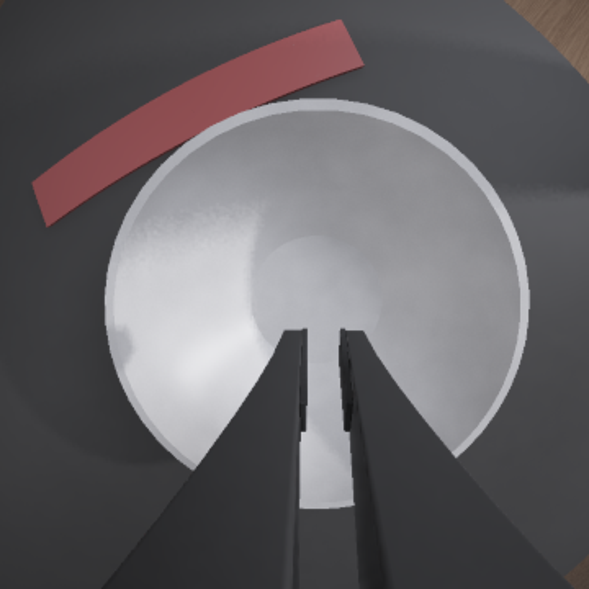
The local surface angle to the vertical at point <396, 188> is 43 deg.
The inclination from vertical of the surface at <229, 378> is 47 deg.
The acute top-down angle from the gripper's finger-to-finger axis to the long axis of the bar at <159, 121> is 24 deg.
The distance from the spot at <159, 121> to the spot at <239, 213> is 3 inches.
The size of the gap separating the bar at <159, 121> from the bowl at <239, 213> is 2 inches.
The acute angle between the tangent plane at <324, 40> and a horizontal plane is 0 deg.
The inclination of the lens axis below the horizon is 77 deg.
